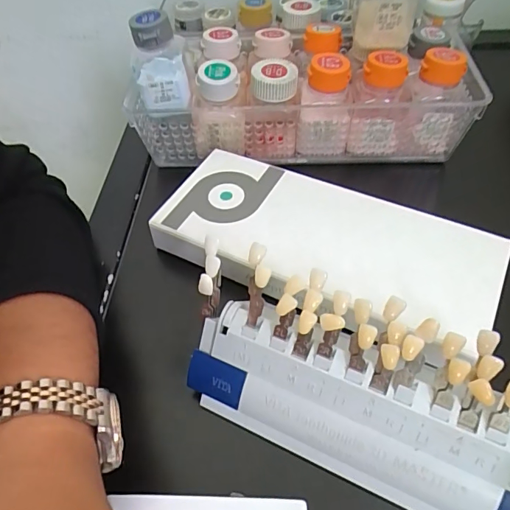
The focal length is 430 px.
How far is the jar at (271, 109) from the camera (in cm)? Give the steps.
Edge pixels: (274, 58), (270, 160)
True span ≈ 7.6 cm
Span in pixels = √((274 − 270)² + (160 − 58)²) = 102 px
Distance = focal length × true span ÷ span in pixels = 430 × 7.6 ÷ 102 = 32.0 cm
